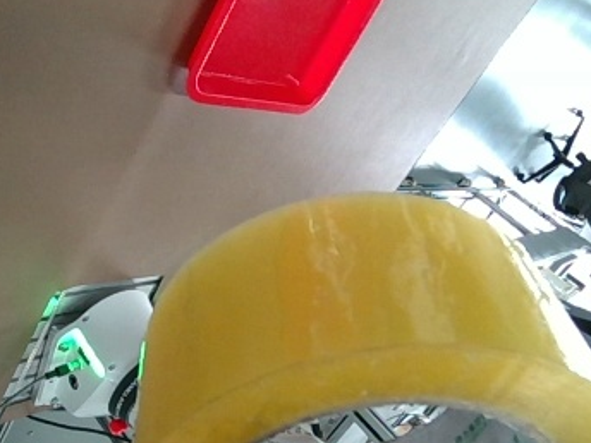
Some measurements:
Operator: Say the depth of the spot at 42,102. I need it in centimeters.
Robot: 61.7
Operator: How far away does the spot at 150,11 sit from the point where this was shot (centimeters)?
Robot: 64.2
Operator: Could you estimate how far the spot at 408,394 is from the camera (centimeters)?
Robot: 11.9
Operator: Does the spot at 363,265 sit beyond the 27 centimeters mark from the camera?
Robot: No
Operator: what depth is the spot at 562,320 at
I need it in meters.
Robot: 0.140
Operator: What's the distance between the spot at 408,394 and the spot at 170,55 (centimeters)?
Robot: 63.9
